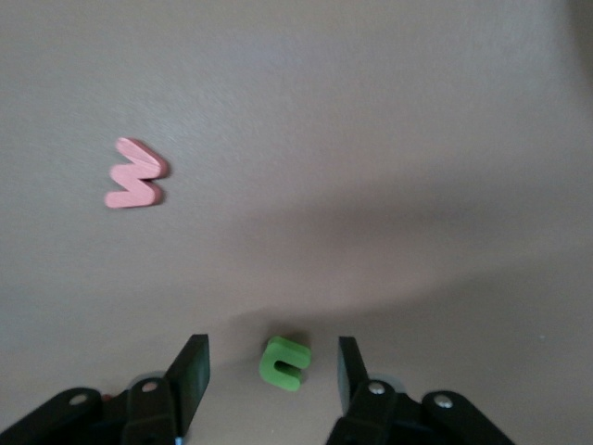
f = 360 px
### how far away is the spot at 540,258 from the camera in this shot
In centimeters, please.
18.3 cm

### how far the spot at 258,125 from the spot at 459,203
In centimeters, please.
10.8 cm

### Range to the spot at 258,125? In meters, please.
0.179 m

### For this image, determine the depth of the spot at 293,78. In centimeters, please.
17.5 cm

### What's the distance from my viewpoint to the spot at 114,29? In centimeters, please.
17.6 cm

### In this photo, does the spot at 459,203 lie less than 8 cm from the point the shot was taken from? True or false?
false

